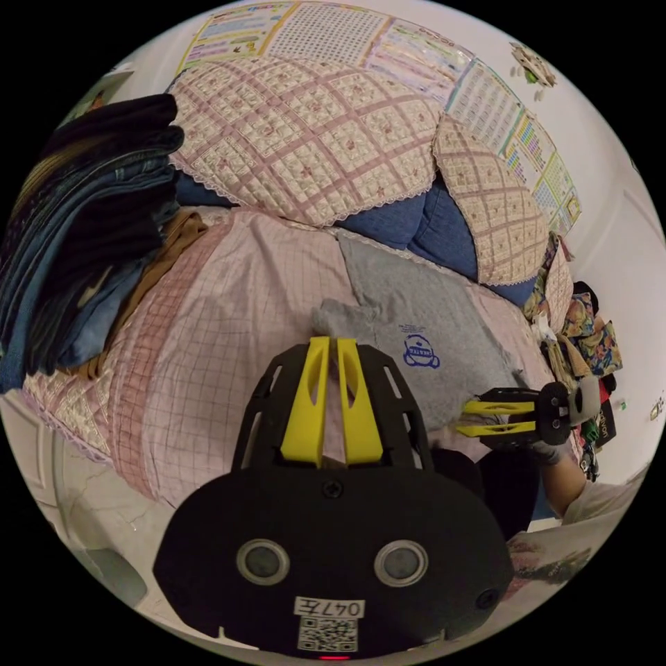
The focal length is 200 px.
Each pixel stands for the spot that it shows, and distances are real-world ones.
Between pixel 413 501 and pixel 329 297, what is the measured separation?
0.46 meters

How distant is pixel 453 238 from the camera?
0.81 metres

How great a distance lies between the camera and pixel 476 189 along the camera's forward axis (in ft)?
2.13

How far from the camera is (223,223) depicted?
21.08 inches

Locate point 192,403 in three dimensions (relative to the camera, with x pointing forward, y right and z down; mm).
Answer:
(254, -230, 105)

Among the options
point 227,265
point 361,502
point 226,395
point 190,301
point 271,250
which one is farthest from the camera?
point 271,250

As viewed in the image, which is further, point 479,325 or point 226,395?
point 479,325

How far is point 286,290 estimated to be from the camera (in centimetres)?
42.9

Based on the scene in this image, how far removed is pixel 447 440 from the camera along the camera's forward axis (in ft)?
1.16

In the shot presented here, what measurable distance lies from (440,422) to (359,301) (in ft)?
1.17

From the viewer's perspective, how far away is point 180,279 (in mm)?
359

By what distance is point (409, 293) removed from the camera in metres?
0.62

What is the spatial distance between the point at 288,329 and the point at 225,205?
0.64 m

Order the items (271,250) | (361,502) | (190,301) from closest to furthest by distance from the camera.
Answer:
(361,502) → (190,301) → (271,250)

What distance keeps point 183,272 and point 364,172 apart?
2.283 feet

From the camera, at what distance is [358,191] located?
0.61 meters

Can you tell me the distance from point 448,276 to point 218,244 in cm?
98.5

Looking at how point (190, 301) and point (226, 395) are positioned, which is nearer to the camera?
point (226, 395)

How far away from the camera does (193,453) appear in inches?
8.59

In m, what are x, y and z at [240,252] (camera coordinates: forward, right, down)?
(0.462, -0.255, -0.230)

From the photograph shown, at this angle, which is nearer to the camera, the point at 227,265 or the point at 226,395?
the point at 226,395

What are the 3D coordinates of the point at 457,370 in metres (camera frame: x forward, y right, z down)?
(0.482, 0.346, 0.093)

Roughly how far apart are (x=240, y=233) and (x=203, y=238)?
11.7cm
